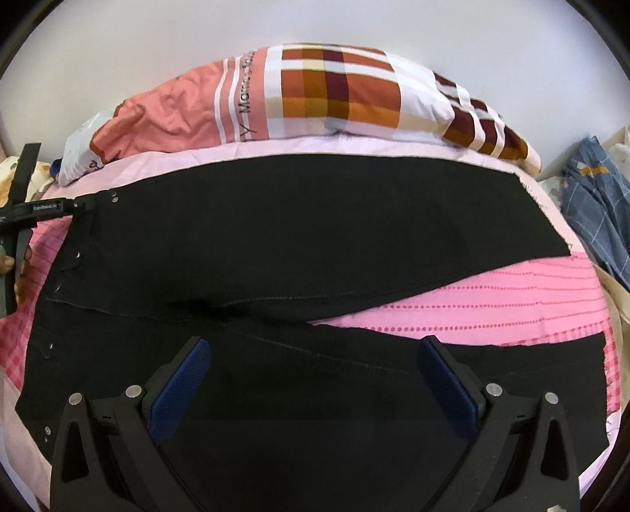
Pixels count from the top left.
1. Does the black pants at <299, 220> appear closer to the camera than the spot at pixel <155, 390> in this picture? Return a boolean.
False
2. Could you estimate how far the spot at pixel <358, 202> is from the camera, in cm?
About 20.3 cm from the camera.
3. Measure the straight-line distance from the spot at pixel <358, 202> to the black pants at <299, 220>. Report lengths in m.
Just about 0.055 m.
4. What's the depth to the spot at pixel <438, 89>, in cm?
It's roughly 30.5 cm from the lens.
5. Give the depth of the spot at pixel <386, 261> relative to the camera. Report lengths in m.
Its depth is about 0.168 m.
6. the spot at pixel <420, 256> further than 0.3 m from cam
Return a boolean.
False
